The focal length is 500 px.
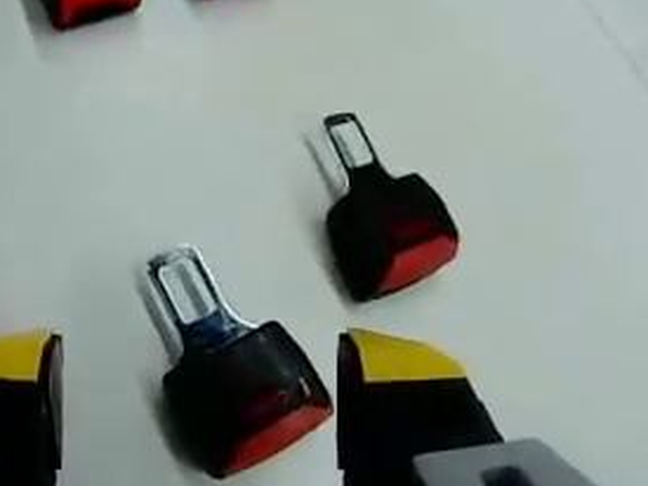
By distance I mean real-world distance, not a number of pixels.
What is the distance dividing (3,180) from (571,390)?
306mm

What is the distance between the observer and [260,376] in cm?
16.4

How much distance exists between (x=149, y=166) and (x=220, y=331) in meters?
0.080

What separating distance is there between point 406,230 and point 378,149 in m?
0.065

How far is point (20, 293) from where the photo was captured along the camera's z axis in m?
0.166

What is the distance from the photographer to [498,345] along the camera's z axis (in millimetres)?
243

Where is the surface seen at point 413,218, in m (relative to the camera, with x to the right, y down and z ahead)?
(0.038, -0.009, 0.212)

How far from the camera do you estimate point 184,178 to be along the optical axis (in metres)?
0.210

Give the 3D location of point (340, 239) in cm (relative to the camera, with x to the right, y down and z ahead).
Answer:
(0.7, -0.1, 21.7)

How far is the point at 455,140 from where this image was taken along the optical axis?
28.2 cm

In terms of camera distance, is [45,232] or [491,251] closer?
[45,232]

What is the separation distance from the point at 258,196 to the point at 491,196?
13.8cm

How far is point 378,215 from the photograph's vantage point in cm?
20.9

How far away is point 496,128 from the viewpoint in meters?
0.301

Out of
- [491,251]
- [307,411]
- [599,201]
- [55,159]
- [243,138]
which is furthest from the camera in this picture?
[599,201]

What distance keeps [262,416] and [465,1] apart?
33.2 centimetres

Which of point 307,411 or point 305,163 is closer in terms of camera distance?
point 307,411

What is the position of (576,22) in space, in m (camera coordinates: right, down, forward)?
(0.265, -0.192, 0.421)

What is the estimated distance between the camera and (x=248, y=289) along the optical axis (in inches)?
8.04

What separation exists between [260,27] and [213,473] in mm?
225

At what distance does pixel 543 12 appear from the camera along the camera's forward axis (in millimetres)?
399

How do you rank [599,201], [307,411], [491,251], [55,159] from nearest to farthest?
[307,411]
[55,159]
[491,251]
[599,201]

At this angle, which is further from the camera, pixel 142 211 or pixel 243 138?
pixel 243 138
